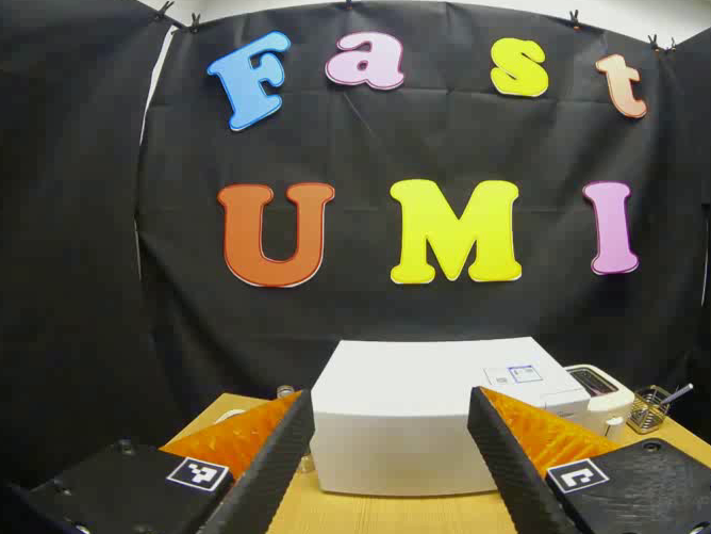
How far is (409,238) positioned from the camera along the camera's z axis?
79.9cm

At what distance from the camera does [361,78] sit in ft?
2.521

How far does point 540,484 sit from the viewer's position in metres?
0.066

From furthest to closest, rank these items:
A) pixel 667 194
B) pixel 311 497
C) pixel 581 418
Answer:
pixel 667 194 > pixel 311 497 > pixel 581 418

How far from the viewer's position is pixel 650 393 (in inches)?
19.78

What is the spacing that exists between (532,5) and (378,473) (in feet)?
4.798

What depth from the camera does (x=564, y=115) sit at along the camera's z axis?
0.733 metres

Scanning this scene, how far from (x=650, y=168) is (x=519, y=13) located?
2.291 ft

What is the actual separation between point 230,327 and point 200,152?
0.520 metres

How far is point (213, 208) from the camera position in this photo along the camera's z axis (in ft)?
2.657

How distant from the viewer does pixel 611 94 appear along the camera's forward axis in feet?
2.192

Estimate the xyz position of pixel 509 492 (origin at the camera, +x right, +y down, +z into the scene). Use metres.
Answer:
(0.046, 0.086, 0.080)

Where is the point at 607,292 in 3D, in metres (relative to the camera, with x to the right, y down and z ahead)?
(0.678, 0.093, 0.742)

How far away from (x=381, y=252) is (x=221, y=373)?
0.566 meters

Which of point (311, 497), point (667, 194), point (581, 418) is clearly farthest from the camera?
point (667, 194)

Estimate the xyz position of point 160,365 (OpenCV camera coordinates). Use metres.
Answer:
(-0.554, 0.315, 0.807)

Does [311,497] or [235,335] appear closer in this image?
[311,497]

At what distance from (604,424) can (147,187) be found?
46.65 inches

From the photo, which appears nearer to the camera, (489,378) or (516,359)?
(489,378)

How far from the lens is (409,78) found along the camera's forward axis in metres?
0.763

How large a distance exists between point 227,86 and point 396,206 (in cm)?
61.8

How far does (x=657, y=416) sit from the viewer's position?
42.4cm

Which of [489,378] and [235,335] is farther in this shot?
[235,335]
